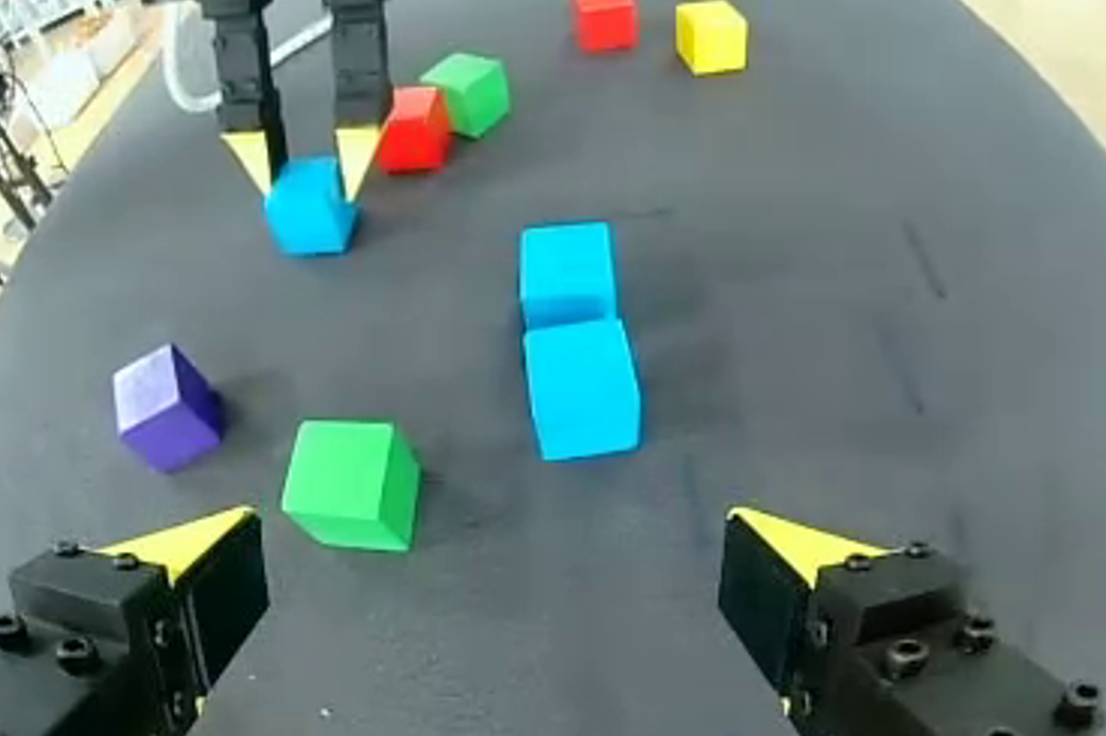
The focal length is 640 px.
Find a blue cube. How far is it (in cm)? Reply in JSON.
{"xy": [587, 401], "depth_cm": 17.2}
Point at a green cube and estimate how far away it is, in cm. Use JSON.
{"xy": [473, 79], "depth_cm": 29.4}
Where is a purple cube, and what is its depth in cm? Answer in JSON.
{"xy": [166, 401], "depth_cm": 19.1}
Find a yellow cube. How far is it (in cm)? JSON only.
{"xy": [713, 34], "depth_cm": 30.2}
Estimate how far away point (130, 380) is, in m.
0.200
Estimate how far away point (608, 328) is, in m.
0.186
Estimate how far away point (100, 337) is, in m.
0.262
